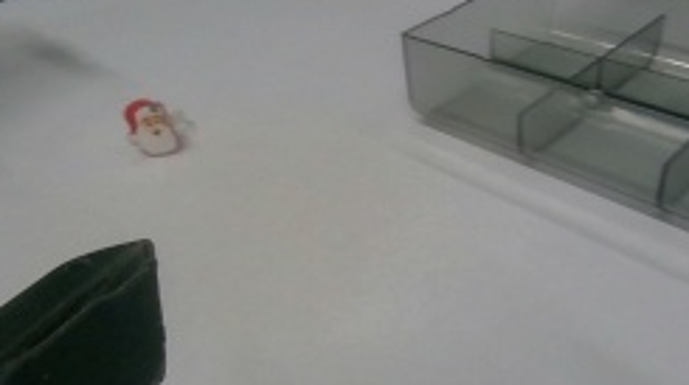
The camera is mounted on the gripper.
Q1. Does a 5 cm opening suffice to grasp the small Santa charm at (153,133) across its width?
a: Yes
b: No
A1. a

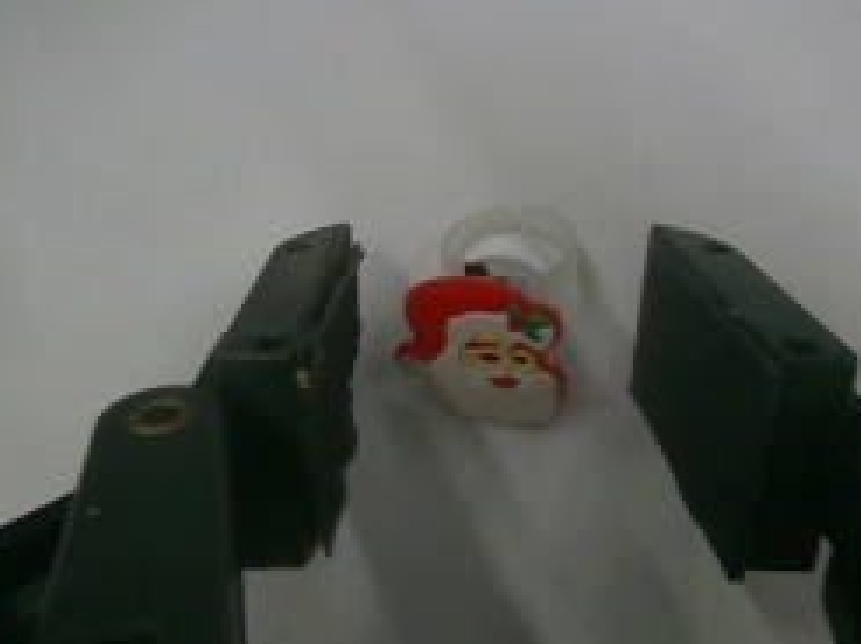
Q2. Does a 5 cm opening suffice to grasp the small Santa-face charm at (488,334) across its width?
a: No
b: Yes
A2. b

